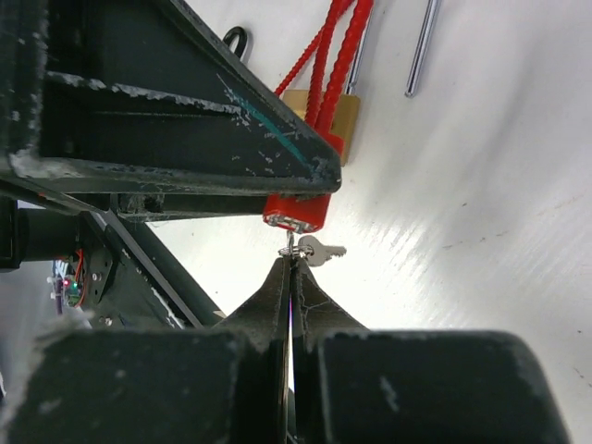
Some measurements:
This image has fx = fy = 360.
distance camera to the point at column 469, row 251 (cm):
19.4
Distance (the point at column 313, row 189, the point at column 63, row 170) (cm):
6.4
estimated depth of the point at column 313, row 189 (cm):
10.9
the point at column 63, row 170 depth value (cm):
8.1
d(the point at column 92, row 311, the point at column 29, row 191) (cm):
37.8
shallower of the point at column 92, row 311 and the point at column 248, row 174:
point at column 248, row 174
